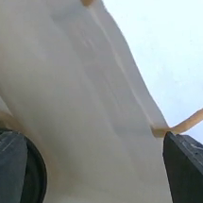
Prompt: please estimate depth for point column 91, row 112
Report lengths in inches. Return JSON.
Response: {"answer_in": 9.3}

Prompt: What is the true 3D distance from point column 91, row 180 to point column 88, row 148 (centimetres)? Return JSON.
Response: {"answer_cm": 3.3}

